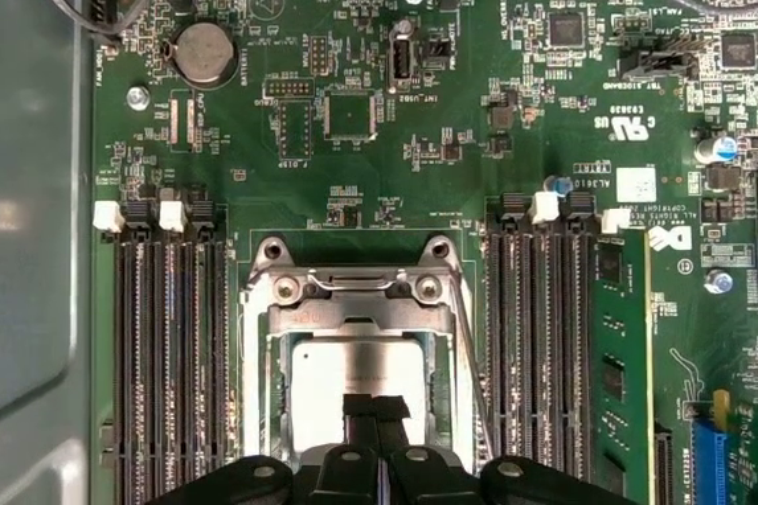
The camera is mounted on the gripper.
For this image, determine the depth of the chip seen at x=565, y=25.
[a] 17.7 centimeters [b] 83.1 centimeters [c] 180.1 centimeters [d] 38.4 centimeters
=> [a] 17.7 centimeters
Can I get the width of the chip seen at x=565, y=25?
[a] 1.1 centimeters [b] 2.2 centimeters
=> [a] 1.1 centimeters
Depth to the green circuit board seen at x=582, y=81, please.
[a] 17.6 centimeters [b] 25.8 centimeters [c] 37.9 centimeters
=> [a] 17.6 centimeters
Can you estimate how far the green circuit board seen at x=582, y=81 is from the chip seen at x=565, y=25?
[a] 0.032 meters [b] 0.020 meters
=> [b] 0.020 meters
